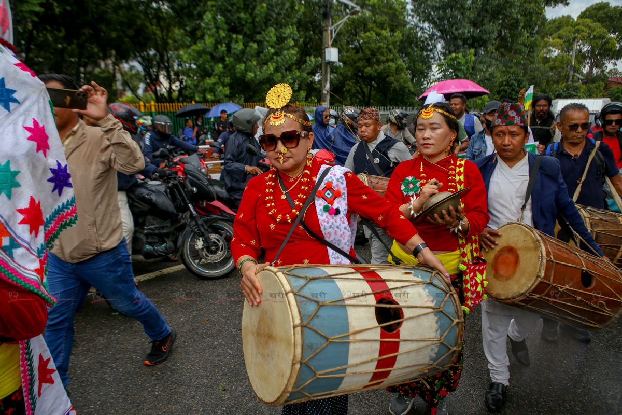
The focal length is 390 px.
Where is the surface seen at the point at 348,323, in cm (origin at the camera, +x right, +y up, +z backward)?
(15, -47, -160)

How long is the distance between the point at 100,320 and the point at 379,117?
361 centimetres

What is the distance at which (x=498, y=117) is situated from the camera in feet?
8.50

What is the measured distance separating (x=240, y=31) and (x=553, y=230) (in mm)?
15310

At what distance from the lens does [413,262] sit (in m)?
2.39

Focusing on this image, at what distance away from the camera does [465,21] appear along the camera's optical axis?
2644cm

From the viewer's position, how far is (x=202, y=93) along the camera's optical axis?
15977 millimetres

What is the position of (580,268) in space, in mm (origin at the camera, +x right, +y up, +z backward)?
(1564, -354, -2285)

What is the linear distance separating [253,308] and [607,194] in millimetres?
5145

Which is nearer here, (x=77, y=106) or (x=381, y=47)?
(x=77, y=106)

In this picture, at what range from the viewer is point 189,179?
4922 mm

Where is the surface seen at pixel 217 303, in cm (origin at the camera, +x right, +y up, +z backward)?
(-99, -101, -416)

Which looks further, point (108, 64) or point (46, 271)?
point (108, 64)

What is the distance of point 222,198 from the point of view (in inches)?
216

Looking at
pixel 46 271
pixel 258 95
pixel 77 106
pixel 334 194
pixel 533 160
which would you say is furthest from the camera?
pixel 258 95

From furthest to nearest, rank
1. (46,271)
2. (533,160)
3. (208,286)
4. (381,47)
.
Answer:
(381,47)
(208,286)
(533,160)
(46,271)

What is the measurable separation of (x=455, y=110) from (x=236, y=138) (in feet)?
11.4

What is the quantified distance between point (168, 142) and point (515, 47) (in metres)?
33.5

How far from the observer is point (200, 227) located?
466 centimetres

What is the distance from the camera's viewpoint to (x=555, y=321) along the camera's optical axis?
11.6ft

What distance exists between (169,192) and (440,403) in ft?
12.3

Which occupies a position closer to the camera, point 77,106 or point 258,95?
point 77,106

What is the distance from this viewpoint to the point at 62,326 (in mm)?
2479
